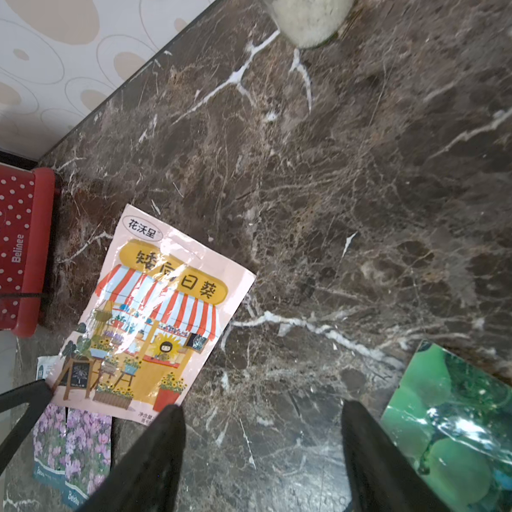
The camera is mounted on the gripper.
If the arm adds an item to the right end of the row formed by the pink-orange shopfront seed packet seen at (x=170, y=290) and the glossy green gourd-print seed packet seen at (x=469, y=431), which one does it go next to, the glossy green gourd-print seed packet seen at (x=469, y=431) or the pink-orange shopfront seed packet seen at (x=170, y=290)? the glossy green gourd-print seed packet
If the robot pushed the pink-orange shopfront seed packet seen at (x=170, y=290) sideways toward the glossy green gourd-print seed packet seen at (x=469, y=431), would it push to the right or left, as seen by the camera? right
In a depth map where nearer surfaces are rendered brighter, which of the pink-orange shopfront seed packet seen at (x=170, y=290) or the glossy green gourd-print seed packet seen at (x=469, y=431) would appear darker? the pink-orange shopfront seed packet
